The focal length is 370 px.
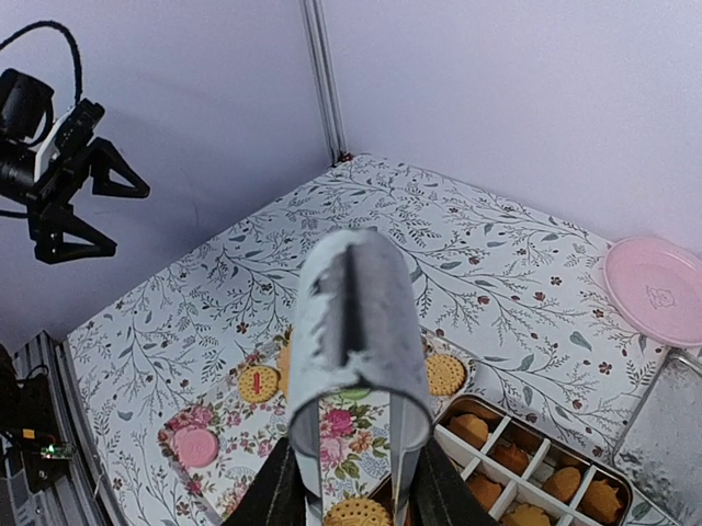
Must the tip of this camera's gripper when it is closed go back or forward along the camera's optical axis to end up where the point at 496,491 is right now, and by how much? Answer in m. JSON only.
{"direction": "forward", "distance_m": 0.148}

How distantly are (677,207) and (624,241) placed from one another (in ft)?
0.321

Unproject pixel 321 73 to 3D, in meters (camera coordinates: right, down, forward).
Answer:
(-0.065, -0.398, 0.727)

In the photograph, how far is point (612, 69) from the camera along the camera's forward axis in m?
0.360

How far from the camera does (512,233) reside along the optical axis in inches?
20.75

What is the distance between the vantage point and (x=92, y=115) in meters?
0.251

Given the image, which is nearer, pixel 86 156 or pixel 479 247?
pixel 86 156

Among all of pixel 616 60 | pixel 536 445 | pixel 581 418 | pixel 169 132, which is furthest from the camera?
pixel 169 132

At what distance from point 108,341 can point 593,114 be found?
2.545ft

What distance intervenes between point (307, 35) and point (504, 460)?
785 millimetres

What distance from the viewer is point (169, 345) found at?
1.485 ft

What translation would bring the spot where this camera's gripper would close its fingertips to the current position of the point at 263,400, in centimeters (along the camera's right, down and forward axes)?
(-9.4, 9.4, 27.4)

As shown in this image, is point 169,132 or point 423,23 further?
point 169,132

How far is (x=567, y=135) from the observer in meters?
0.464

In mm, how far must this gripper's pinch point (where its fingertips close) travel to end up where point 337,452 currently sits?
257

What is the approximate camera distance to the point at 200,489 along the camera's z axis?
29.8 centimetres

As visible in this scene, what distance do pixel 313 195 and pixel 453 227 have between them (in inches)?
10.89

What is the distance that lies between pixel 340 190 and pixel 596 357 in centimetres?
51.5

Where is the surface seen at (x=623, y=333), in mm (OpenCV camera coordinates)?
(322, 86, 358)

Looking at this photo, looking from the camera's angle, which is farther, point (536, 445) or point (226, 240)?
point (226, 240)

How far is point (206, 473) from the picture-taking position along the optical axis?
310 millimetres

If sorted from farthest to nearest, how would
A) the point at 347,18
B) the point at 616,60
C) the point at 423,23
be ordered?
1. the point at 347,18
2. the point at 423,23
3. the point at 616,60

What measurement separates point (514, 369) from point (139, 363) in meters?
0.463

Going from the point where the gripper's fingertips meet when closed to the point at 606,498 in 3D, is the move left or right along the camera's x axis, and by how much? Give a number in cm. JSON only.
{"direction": "right", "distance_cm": 19.7}

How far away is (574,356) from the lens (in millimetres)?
352

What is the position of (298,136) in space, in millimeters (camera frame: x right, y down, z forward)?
(-115, -268, 770)

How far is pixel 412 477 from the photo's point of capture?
0.247 feet
